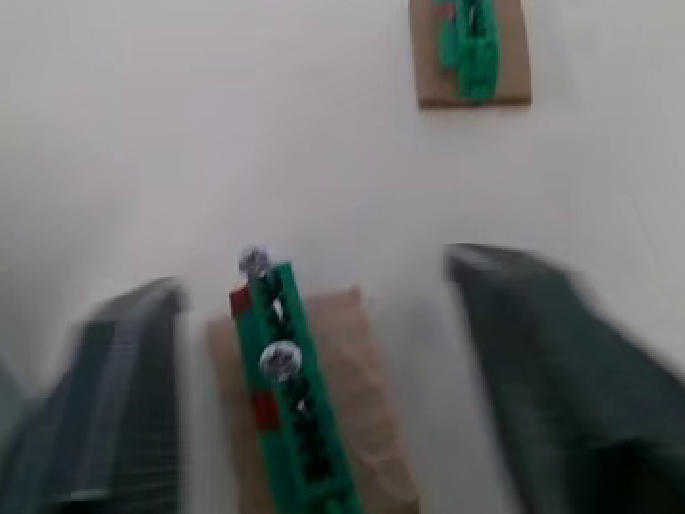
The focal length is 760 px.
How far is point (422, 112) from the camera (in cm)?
17.5
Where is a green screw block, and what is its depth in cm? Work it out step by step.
Position in the image: (301, 437)
Edge pixels: (256, 424), (329, 402)
Size in the image = sqrt((329 - 256)^2 + (424 - 402)^2) = 76 px
Actual size ≈ 1.2 cm
Distance = focal length * actual size / size in the image = 760 * 1.2 / 76 = 12.0 cm
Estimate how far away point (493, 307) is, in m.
0.088
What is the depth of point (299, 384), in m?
0.115
